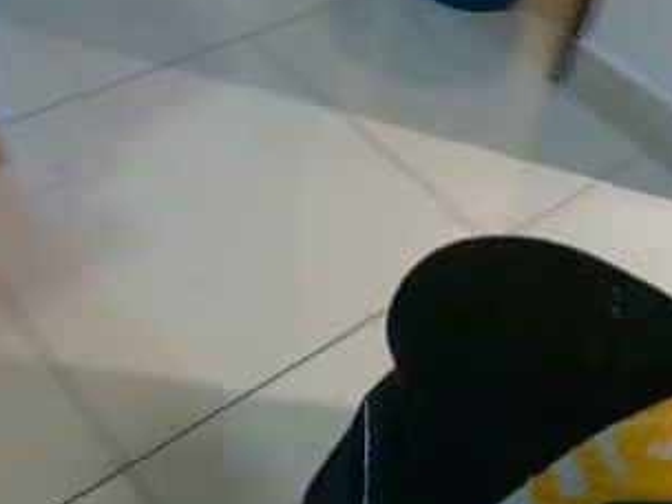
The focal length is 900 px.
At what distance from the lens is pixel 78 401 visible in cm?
97.2

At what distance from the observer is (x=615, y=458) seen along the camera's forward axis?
71 mm

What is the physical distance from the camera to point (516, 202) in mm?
1242

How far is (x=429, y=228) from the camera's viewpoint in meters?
1.189

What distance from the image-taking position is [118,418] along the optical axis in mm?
959

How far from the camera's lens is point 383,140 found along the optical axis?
4.286 feet

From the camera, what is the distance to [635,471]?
68 millimetres

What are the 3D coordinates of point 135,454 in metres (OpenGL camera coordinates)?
(-0.205, -0.209, -0.933)

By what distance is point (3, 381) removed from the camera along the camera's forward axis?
38.71 inches

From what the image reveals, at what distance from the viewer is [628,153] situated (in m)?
1.338
